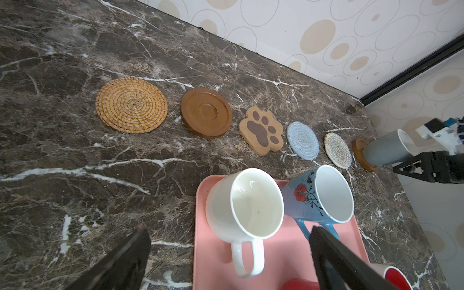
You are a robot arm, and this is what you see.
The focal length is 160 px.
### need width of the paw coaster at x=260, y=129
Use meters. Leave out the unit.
0.112

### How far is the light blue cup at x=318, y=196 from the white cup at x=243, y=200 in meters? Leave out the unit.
0.120

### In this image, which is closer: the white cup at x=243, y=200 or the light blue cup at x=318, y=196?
light blue cup

